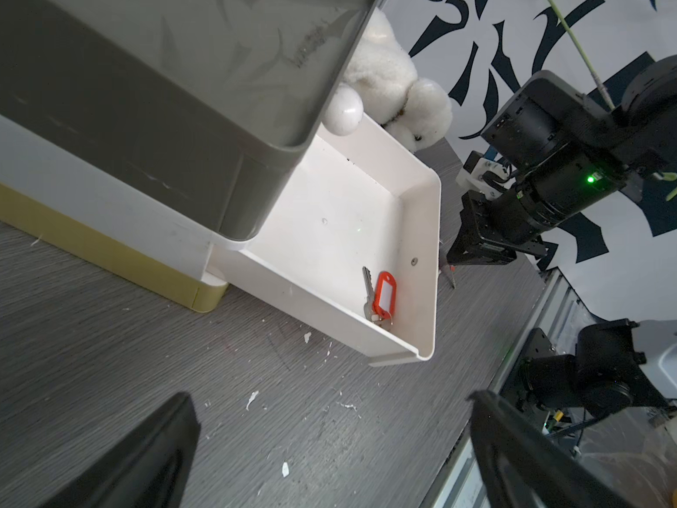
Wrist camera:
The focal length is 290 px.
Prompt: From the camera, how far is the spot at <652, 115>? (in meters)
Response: 0.216

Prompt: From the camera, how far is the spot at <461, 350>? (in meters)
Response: 0.422

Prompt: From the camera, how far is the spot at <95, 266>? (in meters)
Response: 0.238

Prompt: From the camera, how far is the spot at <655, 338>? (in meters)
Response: 0.332

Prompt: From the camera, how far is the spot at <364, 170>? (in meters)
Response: 0.341

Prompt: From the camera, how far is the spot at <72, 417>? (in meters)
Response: 0.199

